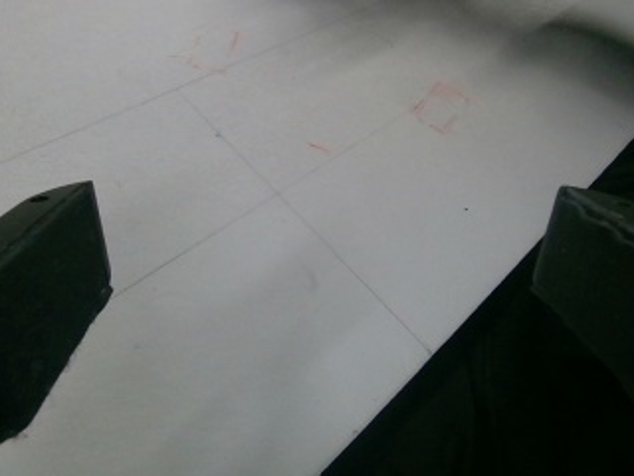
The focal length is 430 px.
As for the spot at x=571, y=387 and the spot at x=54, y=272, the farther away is the spot at x=571, y=387.
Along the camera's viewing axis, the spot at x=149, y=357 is seventeen centimetres out.
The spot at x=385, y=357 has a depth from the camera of nineteen centimetres.
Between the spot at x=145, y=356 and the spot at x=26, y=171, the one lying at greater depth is the spot at x=26, y=171.
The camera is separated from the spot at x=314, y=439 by seventeen centimetres.
